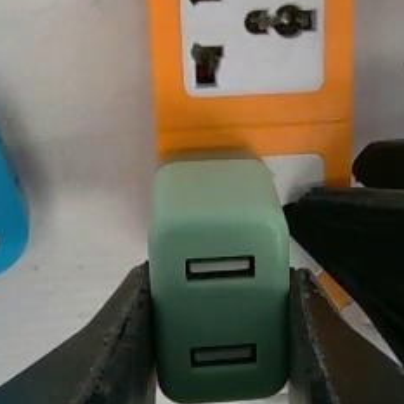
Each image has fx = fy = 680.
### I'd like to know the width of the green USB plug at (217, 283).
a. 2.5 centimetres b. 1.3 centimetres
a

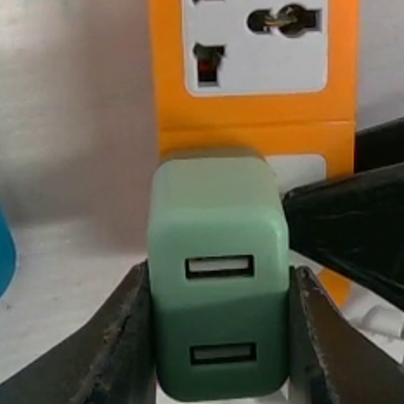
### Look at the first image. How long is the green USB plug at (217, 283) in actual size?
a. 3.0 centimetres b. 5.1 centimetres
b

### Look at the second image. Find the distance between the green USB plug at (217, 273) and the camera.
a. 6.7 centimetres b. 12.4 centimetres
b

